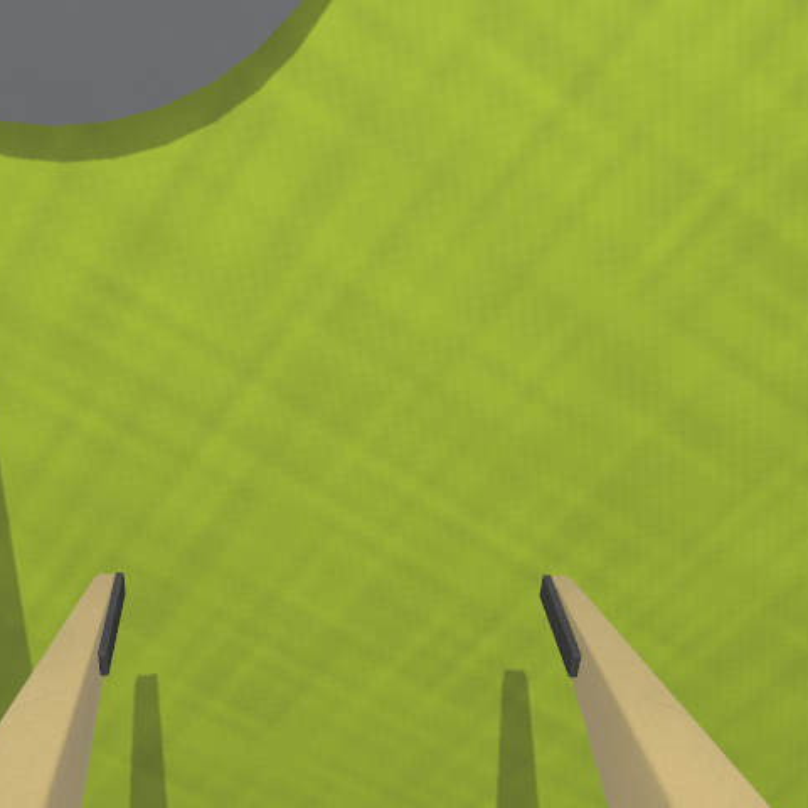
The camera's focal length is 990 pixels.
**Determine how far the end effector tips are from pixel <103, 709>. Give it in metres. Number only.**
0.074

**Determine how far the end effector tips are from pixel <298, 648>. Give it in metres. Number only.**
0.043

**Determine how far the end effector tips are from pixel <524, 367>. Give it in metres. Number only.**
0.049

